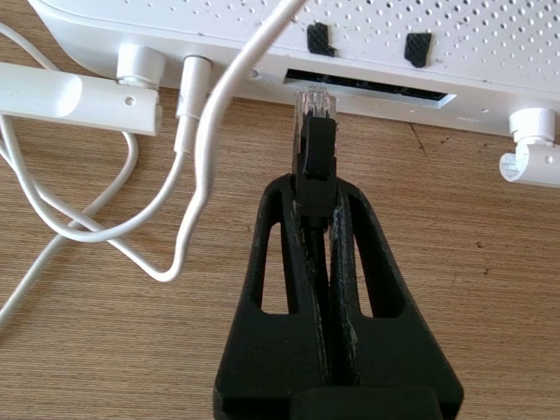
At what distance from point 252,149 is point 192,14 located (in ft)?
0.172

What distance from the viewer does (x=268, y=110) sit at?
0.162m

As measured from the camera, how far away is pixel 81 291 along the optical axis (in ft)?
0.470

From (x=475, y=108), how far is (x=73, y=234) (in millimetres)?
144

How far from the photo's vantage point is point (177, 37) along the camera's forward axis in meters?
0.122

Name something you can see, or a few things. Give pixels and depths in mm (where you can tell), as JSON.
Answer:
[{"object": "flat white router", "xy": [352, 18], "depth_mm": 129}, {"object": "thick black ethernet cable", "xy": [314, 158]}]

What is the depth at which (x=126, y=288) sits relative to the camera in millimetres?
145

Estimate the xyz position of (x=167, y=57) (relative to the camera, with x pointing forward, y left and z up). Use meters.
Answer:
(0.133, 0.036, 0.049)

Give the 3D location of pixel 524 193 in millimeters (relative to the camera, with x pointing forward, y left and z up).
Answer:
(172, -101, 7)

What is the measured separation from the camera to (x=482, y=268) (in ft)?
0.541

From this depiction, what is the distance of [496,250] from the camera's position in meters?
0.167

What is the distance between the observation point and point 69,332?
141mm

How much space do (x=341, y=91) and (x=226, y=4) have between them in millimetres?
50

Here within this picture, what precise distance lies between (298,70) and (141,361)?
0.115 meters

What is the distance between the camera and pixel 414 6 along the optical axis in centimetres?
13.3
